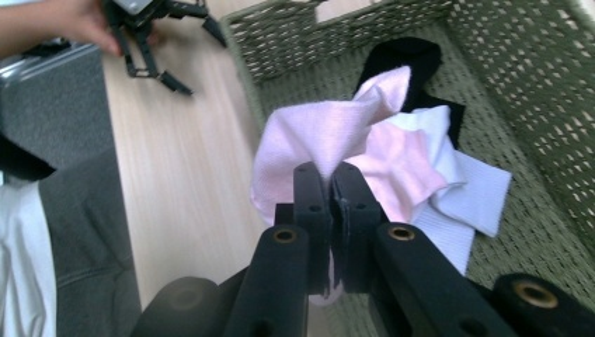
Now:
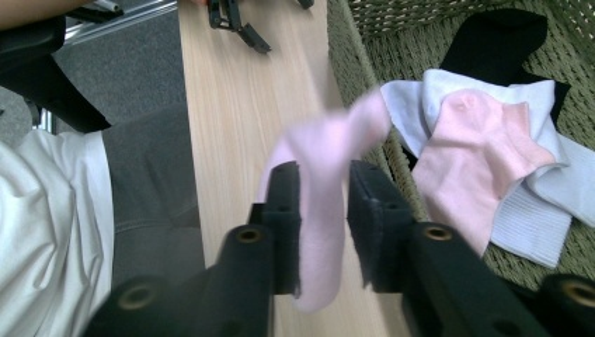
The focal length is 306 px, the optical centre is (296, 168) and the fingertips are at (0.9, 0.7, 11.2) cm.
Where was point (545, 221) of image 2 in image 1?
[452, 236]
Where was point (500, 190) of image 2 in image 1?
[406, 214]
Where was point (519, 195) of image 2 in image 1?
[428, 215]
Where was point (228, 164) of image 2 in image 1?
[160, 211]
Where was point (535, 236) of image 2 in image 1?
[445, 251]
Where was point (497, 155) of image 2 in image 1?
[399, 182]
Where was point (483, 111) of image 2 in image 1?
[386, 141]
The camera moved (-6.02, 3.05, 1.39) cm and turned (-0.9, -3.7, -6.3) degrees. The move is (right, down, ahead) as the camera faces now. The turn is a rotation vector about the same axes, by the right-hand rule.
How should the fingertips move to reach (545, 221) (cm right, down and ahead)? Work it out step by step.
In image 1: (452, 236)
Lens distortion: small
Corrected for the turn = (452, 236) rotated by (0.9, 3.7, 6.3) degrees = (469, 252)
Shift in x = 469 − 545 = -76 px
Pixels from centre = 469 − 296 = 173 px
Depth = (focal length × move right − pixels from centre × move ahead) / shift = (306 × (-6.02) − 173 × 1.39) / (-76) = (-1842.12 − 240.47) / (-76) = -2082.59 / (-76) = 27.4 cm
Right of the camera ≈ 22.5 cm
Down from the camera ≈ 4.8 cm
From the fingertips = (right, down, depth) − fingertips = (22.5, 4.8, 27.4) − (0.9, 0.7, 11.2) = (21.6, 4.1, 16.2) cm
Would closing now pinch that exact spot? no
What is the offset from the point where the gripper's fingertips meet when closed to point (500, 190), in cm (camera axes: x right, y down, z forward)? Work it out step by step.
In image 1: (406, 214)
Lens distortion: small
Corrected for the turn = (406, 214) rotated by (0.9, 3.7, 6.3) degrees = (423, 223)
Shift in x = 423 − 500 = -77 px
Pixels from centre = 423 − 296 = 127 px
Depth = (focal length × move right − pixels from centre × move ahead) / shift = (306 × (-6.02) − 127 × 1.39) / (-77) = (-1842.12 − 176.53) / (-77) = -2018.65 / (-77) = 26.2 cm
Right of the camera = (x − centre x) × depth / focal length = (500 − 296) × 26.2 / 306 = 17.5 cm
Down from the camera = (y − centre y) × depth / focal length = (190 − 168) × 26.2 / 306 = 1.9 cm
From the fingertips = (right, down, depth) − fingertips = (17.5, 1.9, 26.2) − (0.9, 0.7, 11.2) = (16.6, 1.2, 15.0) cm
Would closing now pinch that exact spot? no
